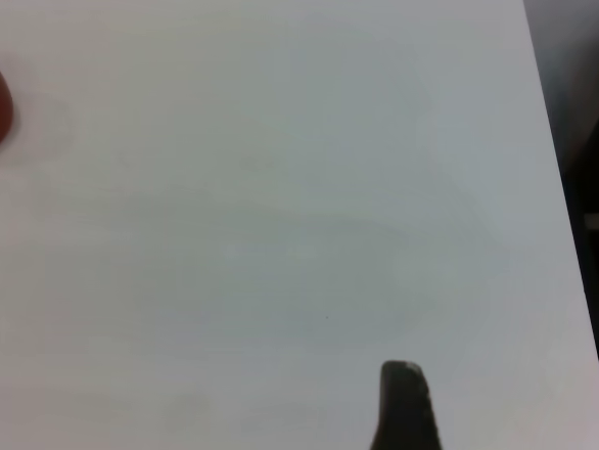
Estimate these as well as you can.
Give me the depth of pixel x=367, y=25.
64 centimeters
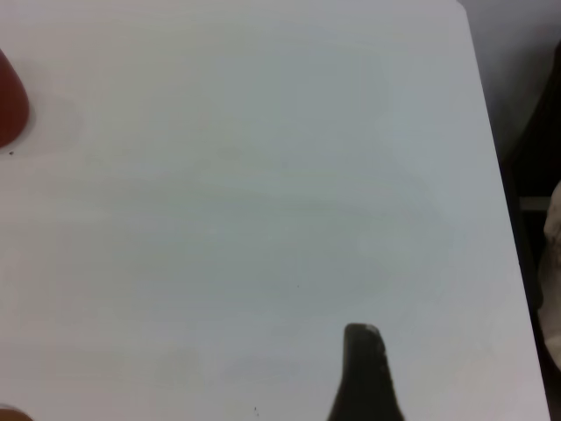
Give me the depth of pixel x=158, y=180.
51 centimeters
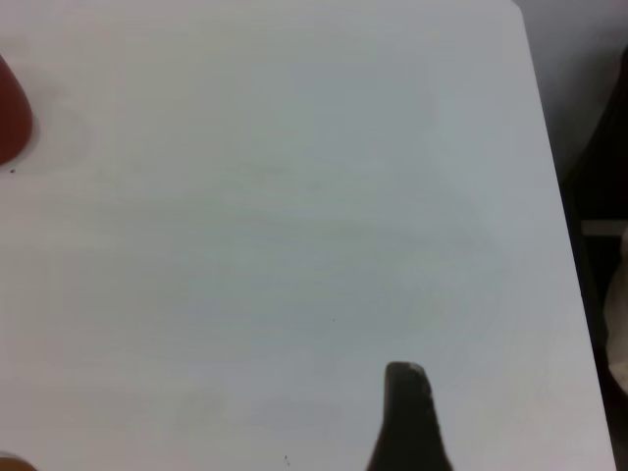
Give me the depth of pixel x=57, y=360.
43 centimeters
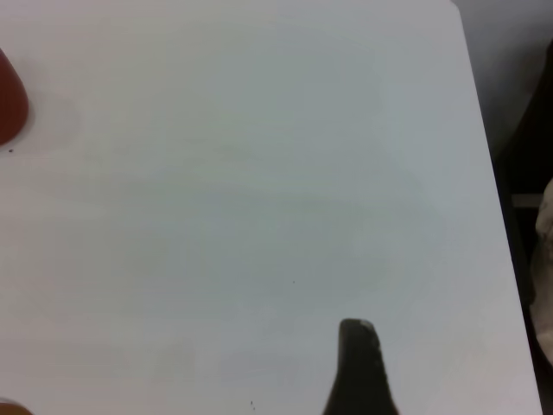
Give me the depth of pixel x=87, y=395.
41 centimeters
